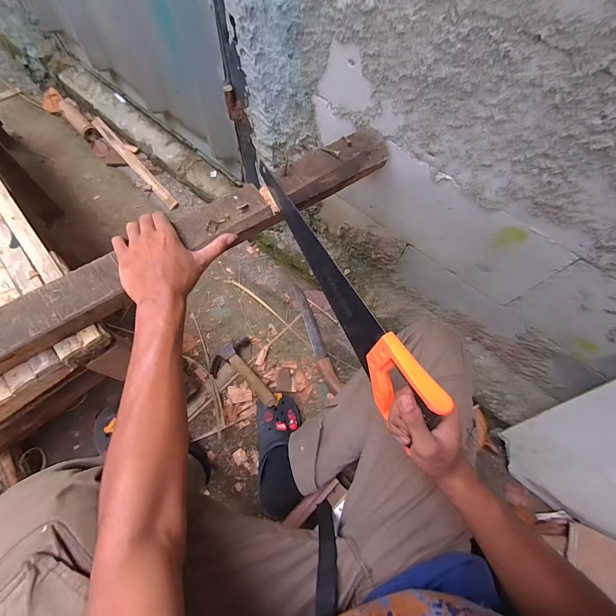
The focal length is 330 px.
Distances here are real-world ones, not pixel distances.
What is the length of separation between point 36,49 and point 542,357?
1.798 metres

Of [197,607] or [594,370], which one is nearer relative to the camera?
[197,607]

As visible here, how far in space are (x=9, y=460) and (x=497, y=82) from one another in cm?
109.0

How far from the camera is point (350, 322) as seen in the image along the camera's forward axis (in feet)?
1.424

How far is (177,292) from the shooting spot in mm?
411

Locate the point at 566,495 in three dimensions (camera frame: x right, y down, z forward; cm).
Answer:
(56.2, 40.9, 72.2)

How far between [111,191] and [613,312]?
1274mm

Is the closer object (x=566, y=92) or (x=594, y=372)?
(x=566, y=92)

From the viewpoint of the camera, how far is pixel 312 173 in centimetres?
50.9

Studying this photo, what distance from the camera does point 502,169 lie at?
458mm

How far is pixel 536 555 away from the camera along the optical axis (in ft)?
1.149

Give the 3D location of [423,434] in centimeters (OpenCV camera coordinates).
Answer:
(11.9, 13.0, 34.1)

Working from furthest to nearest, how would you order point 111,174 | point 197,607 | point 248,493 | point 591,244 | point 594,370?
1. point 111,174
2. point 248,493
3. point 594,370
4. point 591,244
5. point 197,607

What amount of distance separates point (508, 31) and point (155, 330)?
498 mm

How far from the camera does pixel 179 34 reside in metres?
0.642

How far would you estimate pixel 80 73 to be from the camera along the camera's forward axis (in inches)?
44.89

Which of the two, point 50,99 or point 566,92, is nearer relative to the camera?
point 566,92

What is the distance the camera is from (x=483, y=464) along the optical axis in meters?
0.800

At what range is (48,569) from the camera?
0.262m

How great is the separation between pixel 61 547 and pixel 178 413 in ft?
0.432

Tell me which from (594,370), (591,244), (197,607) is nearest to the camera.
(197,607)

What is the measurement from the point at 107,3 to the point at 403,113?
771 millimetres

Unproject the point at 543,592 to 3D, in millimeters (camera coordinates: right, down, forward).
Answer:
(242, 292, 341)
